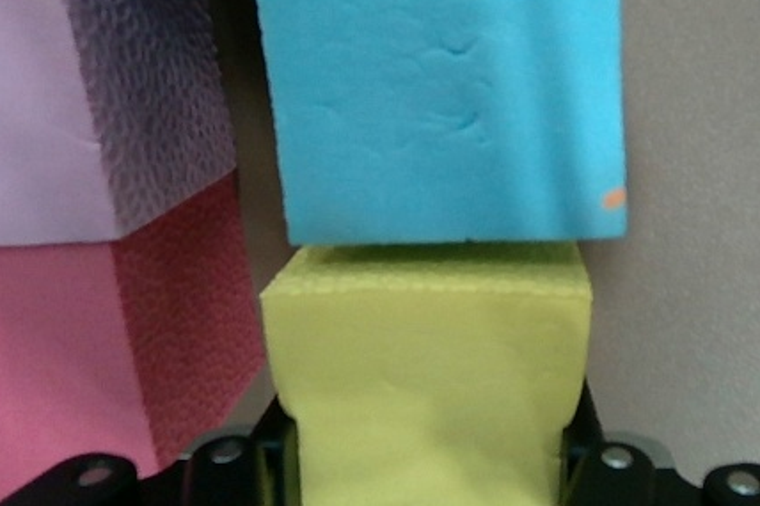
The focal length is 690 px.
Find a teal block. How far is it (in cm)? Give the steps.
Pixel: (437, 63)
Edge pixels: (267, 73), (620, 59)
Size in the image = sqrt((620 - 267)**2 + (73 - 59)**2) = 353 px
Actual size ~ 6.0 cm
Distance = focal length * actual size / size in the image = 690 * 6.0 / 353 = 11.7 cm
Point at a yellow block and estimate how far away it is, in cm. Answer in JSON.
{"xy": [427, 391], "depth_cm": 12.5}
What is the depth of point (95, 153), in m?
0.124
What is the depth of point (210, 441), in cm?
12.1
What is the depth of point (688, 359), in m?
0.183
